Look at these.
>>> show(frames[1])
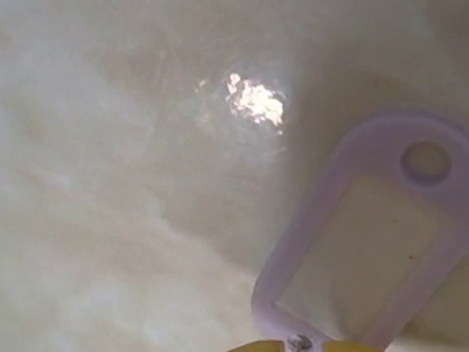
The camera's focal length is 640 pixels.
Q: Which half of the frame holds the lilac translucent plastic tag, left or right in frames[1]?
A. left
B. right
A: B. right
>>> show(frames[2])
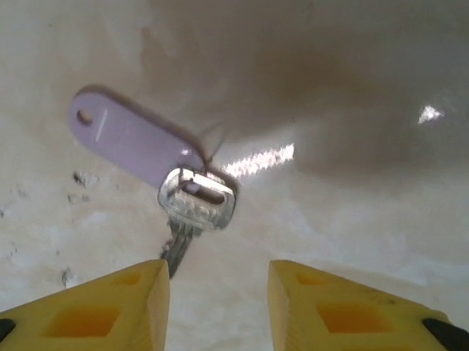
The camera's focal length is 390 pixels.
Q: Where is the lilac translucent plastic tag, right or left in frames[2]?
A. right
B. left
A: B. left
